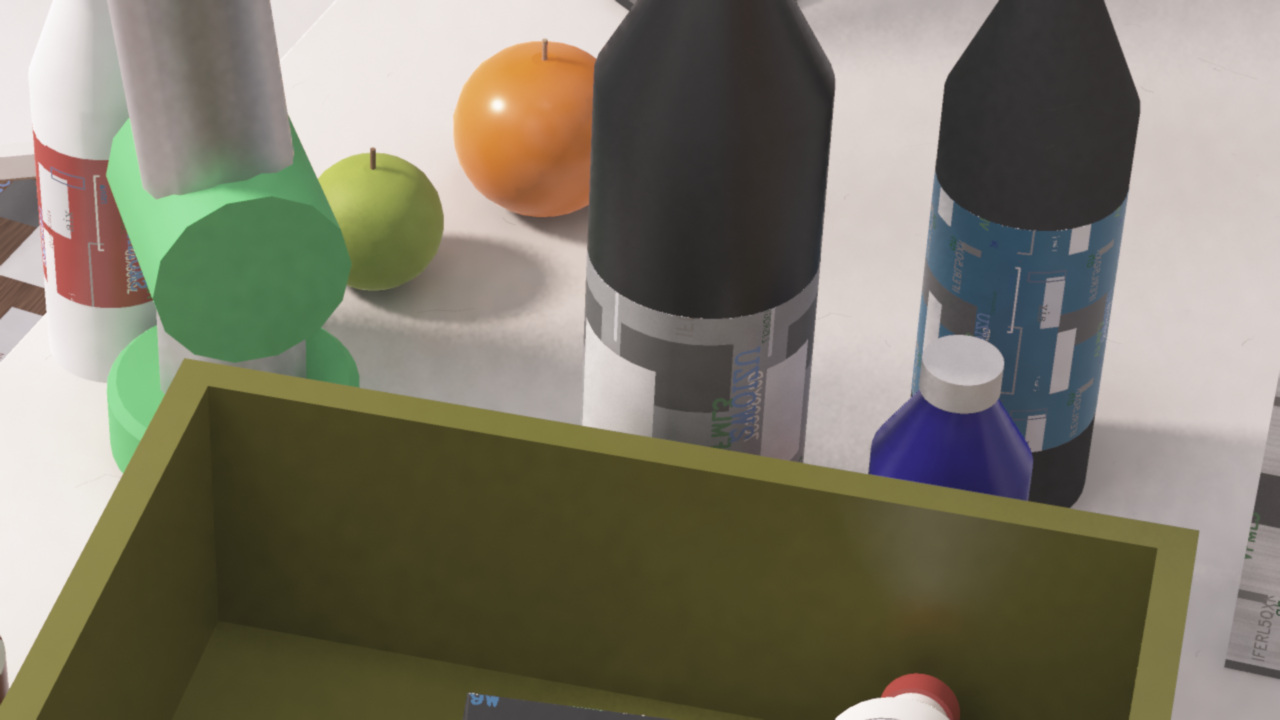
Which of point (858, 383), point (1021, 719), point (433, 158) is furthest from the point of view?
point (433, 158)

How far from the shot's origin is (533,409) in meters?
1.525

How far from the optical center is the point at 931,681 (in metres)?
1.324

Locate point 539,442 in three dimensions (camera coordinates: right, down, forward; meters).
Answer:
(-0.037, 0.030, 1.319)

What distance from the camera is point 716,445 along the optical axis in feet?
4.465

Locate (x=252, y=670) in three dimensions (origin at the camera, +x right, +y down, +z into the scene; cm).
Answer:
(-14.9, 11.9, 138.8)

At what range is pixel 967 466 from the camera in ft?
4.342

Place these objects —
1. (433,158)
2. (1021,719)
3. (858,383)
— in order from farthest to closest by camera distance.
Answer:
(433,158) → (858,383) → (1021,719)

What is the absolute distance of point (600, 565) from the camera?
134.8 centimetres

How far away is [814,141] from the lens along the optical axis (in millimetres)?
1298

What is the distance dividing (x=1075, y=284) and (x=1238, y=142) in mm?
329

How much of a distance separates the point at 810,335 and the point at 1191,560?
17.5 centimetres

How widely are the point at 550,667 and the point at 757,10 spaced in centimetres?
27.7

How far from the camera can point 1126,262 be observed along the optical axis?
5.331 feet

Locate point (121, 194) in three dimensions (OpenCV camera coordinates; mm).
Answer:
(-205, -66, 1430)

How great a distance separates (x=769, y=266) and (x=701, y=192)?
45 millimetres

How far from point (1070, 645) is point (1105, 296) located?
0.167 m

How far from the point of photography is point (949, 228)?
1.406 metres

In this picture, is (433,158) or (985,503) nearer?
(985,503)

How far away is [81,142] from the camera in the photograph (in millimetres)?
1453

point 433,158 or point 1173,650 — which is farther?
point 433,158

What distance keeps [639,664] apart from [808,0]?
515 mm
